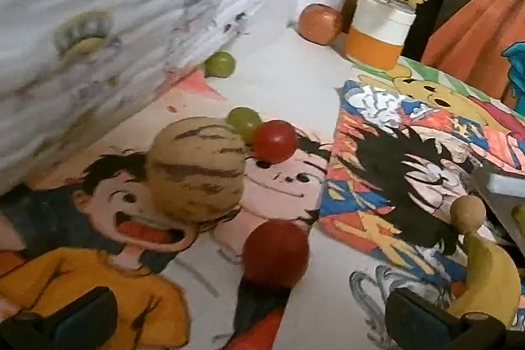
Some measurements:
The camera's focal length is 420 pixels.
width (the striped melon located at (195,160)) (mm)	46
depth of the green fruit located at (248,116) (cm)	28.4
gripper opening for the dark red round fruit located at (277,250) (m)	0.029
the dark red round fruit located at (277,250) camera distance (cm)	17.7
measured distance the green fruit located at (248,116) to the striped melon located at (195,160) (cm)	10.6
